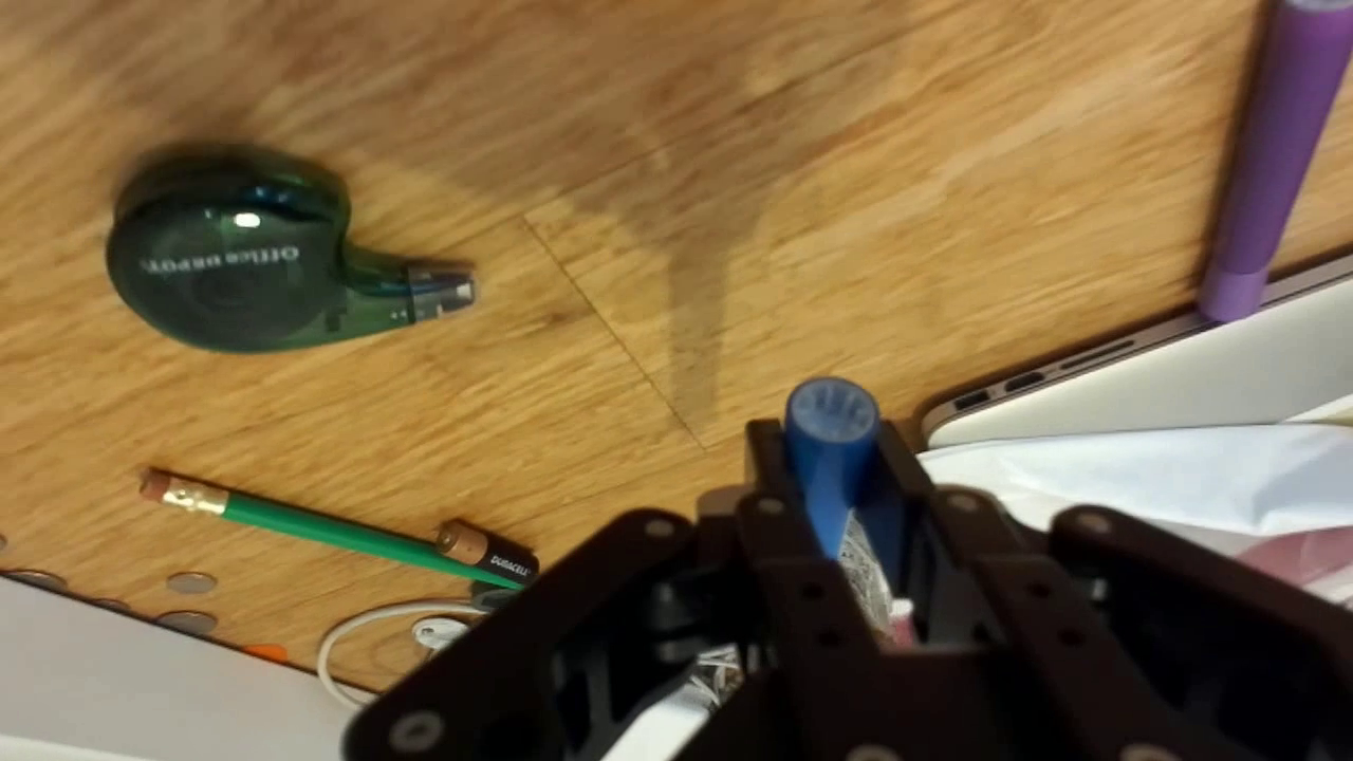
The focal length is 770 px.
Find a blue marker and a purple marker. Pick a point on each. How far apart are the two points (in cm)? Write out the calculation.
Blue marker: at (833, 408), depth ≈ 15.9 cm
Purple marker: at (1308, 45), depth ≈ 18.4 cm
Difference across the image ≈ 14.6 cm
Depth difference = 18.4 - 15.9 = 2.5 cm
Straight-line distance = √(difference across the image² + depth difference²) = √(14.6² + 2.5²) = 14.8 cm
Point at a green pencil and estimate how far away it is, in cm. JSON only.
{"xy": [171, 489], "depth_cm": 26.8}
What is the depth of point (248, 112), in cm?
17.5
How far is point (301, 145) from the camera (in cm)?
18.3
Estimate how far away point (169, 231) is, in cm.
17.3
